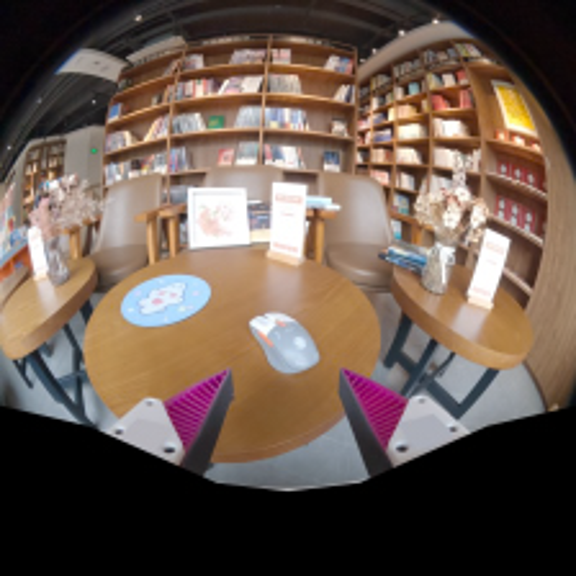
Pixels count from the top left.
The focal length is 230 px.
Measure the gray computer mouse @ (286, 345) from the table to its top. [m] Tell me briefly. The gray computer mouse @ (286, 345) rises 0.040 metres from the table.
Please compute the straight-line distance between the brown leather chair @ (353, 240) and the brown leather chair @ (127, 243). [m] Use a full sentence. The straight-line distance between the brown leather chair @ (353, 240) and the brown leather chair @ (127, 243) is 1.305 metres.
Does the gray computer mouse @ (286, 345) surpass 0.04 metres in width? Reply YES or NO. YES
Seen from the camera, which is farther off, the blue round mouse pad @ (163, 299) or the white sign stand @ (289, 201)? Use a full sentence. Seen from the camera, of the blue round mouse pad @ (163, 299) and the white sign stand @ (289, 201) the further one is the white sign stand.
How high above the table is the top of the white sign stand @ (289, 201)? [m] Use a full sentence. The top of the white sign stand @ (289, 201) is 0.198 metres above the table.
